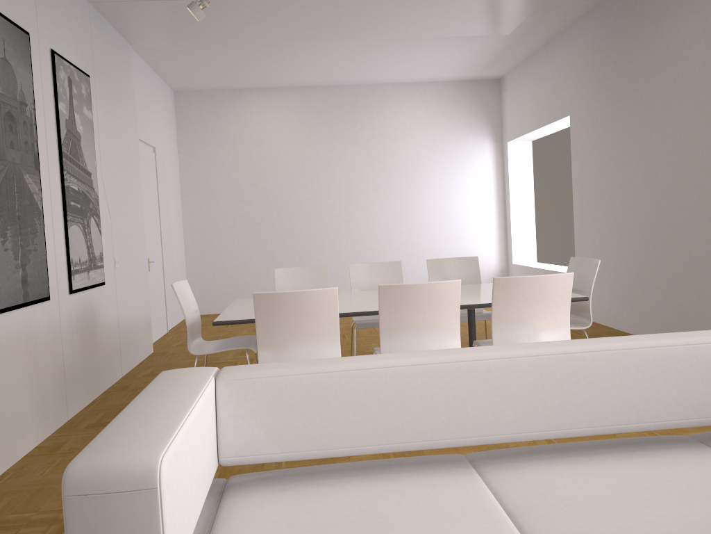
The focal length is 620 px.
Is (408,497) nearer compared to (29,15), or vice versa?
(408,497)

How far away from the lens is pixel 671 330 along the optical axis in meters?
5.62

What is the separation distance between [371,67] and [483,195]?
2801 mm

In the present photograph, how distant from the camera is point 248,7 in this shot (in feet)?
18.7

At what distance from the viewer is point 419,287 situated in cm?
344

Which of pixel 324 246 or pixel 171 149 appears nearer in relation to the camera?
pixel 171 149

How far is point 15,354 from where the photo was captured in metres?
3.65

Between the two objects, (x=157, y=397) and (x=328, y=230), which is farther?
(x=328, y=230)

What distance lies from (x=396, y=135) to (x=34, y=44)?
20.9 ft

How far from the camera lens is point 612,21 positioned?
633 cm

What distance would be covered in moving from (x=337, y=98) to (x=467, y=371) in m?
8.44

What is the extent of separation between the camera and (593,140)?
6.90 metres

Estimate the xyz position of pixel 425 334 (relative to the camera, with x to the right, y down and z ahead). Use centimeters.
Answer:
(41, 46, 354)

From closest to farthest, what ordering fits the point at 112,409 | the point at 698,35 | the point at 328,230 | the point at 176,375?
the point at 176,375, the point at 112,409, the point at 698,35, the point at 328,230

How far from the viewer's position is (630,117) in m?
6.10

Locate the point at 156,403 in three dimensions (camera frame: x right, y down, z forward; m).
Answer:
(-0.49, 0.37, 1.51)

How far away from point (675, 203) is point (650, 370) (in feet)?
13.6

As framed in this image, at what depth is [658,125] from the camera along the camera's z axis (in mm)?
5625

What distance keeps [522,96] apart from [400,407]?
8055 millimetres

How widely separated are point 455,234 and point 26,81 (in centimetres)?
714

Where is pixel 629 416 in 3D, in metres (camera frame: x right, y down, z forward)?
(0.82, 0.48, 1.84)

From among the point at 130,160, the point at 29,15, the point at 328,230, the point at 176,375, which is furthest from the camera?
the point at 328,230

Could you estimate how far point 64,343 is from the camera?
439 cm
